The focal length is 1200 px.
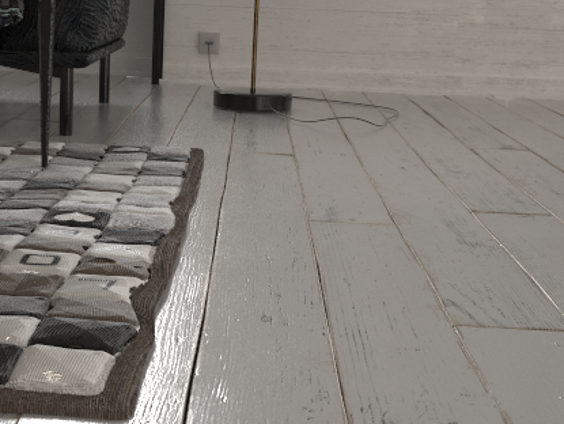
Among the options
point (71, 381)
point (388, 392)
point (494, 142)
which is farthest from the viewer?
point (494, 142)

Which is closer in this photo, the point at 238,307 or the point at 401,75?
the point at 238,307

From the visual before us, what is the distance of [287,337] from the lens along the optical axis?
1454 mm

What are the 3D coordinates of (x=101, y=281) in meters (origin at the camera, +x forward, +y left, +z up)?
(1.54, 0.23, -0.09)

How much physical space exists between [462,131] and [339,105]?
2.26 ft

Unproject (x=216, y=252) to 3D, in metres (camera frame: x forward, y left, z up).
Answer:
(1.87, 0.10, -0.06)

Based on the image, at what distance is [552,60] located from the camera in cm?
473

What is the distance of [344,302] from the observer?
1627mm

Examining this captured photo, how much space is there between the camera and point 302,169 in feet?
9.05

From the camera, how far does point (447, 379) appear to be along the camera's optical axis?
1328 mm

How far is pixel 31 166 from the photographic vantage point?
2496 millimetres

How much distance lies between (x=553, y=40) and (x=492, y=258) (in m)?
2.97

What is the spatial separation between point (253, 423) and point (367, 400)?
0.49 feet

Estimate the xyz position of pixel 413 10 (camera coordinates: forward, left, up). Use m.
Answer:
(4.68, -0.51, 0.78)

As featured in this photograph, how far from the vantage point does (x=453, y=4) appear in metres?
4.68

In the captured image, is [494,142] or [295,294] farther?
[494,142]

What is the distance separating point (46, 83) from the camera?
8.07 ft

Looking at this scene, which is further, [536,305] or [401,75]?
[401,75]

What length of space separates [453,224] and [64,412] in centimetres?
117

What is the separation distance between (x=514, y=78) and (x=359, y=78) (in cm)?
60

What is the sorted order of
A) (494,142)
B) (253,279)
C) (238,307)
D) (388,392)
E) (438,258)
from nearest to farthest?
(388,392)
(238,307)
(253,279)
(438,258)
(494,142)

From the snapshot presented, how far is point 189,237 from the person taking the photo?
1.97 meters

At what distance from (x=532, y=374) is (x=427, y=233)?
0.75m
